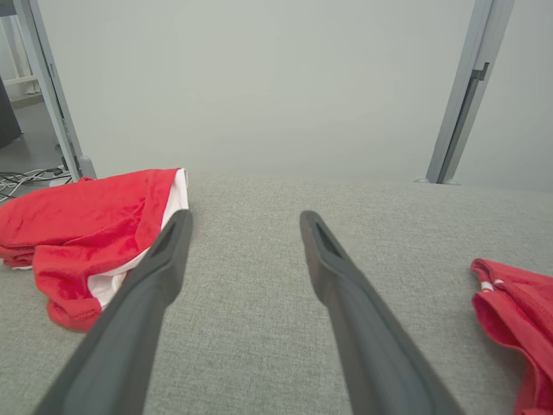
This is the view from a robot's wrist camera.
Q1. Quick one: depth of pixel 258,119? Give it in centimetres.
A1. 67.9 cm

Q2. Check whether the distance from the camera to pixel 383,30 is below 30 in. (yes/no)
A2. Yes

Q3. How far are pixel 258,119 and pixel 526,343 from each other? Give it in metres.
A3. 0.619 m

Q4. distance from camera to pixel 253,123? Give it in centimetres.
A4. 68.6 cm

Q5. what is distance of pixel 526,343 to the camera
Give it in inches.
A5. 6.5 in

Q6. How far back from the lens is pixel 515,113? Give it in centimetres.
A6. 60.5 cm

